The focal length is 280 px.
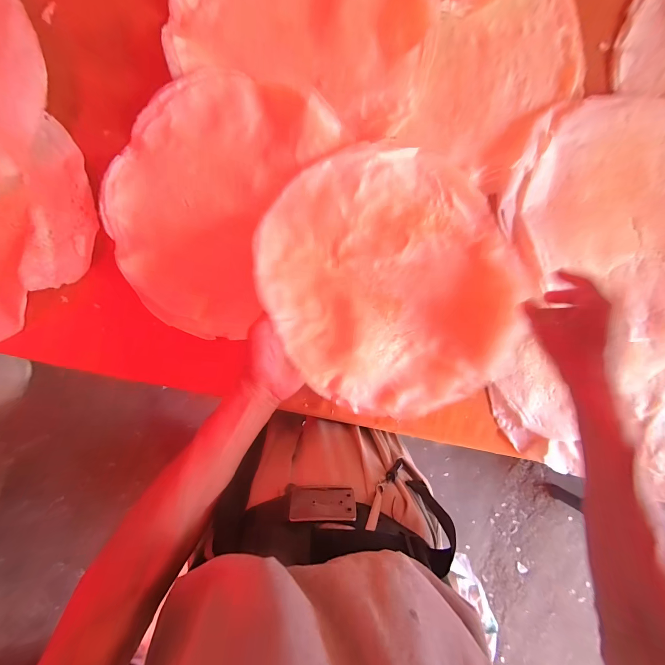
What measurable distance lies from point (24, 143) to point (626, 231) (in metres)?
0.908

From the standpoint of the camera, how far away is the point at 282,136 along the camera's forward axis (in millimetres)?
402

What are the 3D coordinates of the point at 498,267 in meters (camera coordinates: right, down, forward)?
(0.249, -0.097, 0.426)

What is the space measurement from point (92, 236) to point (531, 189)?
0.657 meters

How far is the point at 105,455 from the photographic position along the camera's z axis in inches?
46.76

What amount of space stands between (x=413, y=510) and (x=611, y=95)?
693 millimetres

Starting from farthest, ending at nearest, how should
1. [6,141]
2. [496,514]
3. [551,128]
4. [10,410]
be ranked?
1. [496,514]
2. [10,410]
3. [551,128]
4. [6,141]

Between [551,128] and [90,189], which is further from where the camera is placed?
[551,128]

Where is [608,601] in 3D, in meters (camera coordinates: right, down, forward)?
(0.260, 0.253, 0.268)

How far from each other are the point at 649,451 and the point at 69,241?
978 millimetres

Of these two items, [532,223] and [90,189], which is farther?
[532,223]

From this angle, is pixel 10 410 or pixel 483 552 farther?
pixel 483 552

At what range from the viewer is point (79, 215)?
39.8cm

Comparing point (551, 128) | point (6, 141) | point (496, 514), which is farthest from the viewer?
point (496, 514)

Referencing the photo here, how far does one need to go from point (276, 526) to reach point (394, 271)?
349 millimetres

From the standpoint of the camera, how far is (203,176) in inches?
16.15

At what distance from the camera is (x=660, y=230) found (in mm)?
465

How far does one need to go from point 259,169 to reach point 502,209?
371 mm

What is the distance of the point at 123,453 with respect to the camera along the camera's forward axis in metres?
1.186

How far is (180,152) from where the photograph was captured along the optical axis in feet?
1.333

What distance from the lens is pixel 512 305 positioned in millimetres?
402

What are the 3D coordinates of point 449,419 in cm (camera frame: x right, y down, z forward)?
(19.1, 14.2, 46.4)

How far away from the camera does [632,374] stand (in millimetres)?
474
